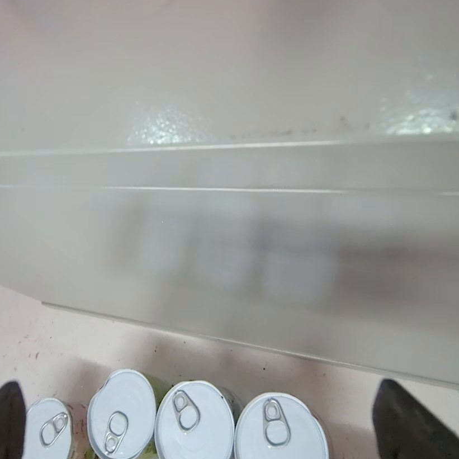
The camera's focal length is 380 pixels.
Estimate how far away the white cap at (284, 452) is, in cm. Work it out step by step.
Actual size ≈ 7.4 cm
Edges: (235, 452), (329, 452)
Size in the image = 329 - 235 = 94 px
Distance from the camera = focal length · actual size / size in the image = 380 · 7.4 / 94 = 29.9 cm
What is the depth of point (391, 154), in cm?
7.9
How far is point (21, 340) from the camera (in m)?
0.520
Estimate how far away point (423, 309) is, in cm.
16.5
